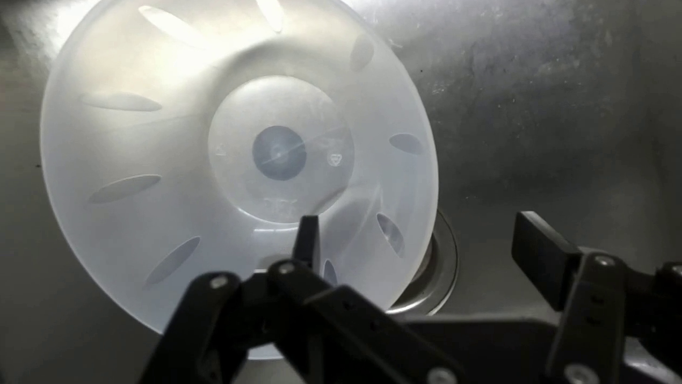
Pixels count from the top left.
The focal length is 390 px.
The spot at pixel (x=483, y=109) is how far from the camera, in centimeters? ~24.7 centimeters
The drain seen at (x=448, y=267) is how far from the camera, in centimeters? ~27.0 centimeters
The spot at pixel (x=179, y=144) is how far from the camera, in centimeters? ~22.5 centimeters
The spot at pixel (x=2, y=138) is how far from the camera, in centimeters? ~27.7 centimeters
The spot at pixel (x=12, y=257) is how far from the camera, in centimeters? ~30.0 centimeters
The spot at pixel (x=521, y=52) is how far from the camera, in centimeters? ~23.5 centimeters
